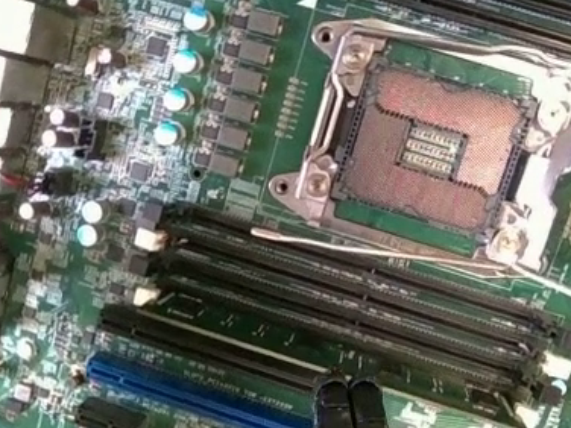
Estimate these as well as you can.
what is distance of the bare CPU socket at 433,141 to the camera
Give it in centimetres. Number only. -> 21.0
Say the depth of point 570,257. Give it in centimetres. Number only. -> 20.9
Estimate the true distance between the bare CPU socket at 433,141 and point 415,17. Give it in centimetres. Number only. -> 4.4
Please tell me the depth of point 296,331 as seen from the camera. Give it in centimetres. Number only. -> 21.6
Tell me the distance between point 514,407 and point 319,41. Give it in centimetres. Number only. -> 14.4
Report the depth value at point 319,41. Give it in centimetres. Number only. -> 21.1
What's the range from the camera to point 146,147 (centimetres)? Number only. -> 22.6
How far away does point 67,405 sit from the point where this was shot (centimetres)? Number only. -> 24.5
